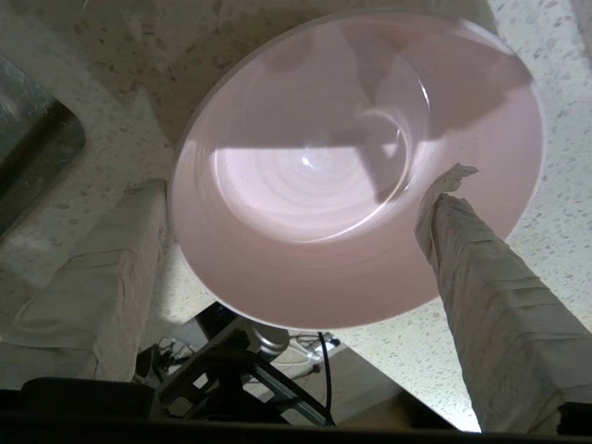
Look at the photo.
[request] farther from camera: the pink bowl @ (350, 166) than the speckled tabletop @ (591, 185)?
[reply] Nope
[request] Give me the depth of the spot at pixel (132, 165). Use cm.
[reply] 15.9cm
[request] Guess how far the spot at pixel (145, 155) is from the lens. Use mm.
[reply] 157mm
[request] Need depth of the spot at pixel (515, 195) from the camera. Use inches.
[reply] 5.5in
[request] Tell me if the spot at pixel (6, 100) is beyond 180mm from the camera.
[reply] Yep
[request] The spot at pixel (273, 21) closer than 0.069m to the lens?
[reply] Nope
